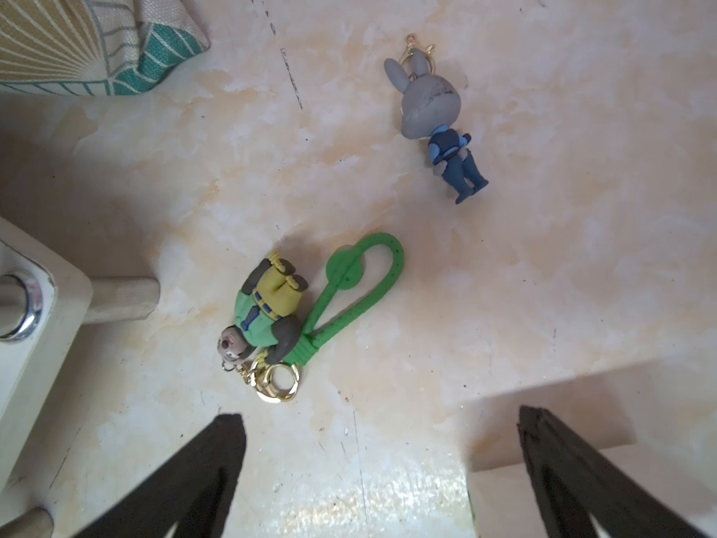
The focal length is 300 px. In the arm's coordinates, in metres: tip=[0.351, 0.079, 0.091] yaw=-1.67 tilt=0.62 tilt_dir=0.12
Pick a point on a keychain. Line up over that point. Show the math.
Keychain: pixel (264, 317)
Going straight down, the gripper lands at: (402, 379)
Offset right in the image ≈ -0.076 m
Offset up in the image ≈ 0.032 m
Image right, in the arm's axes = (cos(yaw), sin(yaw)) = (cos(-1.67), sin(-1.67)) = (-0.099, -0.995)
Image up, in the arm's axes = (-sin(yaw), cos(yaw)) = (0.995, -0.099)
Move = offset right × image right + offset up × image up = -0.076 × (-0.099, -0.995) + 0.032 × (0.995, -0.099) = (0.039, 0.072) m
Goal = tip + move = (0.351, 0.079) + (0.039, 0.072) = (0.390, 0.151) m
Length of the move = √(0.039² + 0.072²) = 0.082 m
Lined up before moving (within 0.02 m)? 0.082 ≥ 0.02, so no
